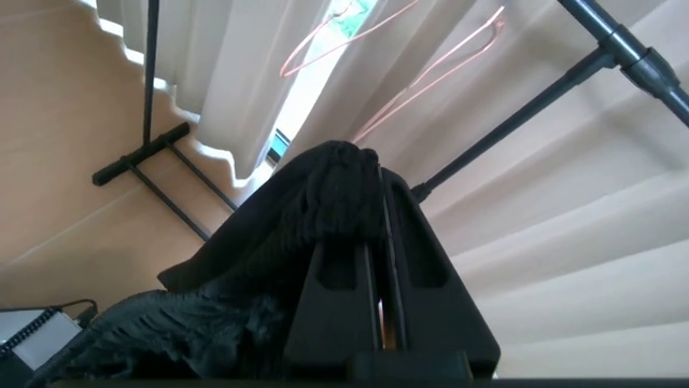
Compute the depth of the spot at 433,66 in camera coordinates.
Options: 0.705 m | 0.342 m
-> 0.705 m
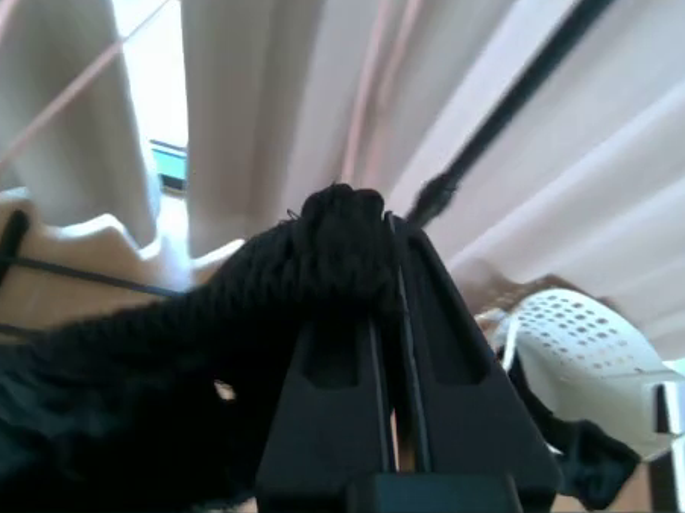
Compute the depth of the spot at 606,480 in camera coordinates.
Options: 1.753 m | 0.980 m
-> 0.980 m
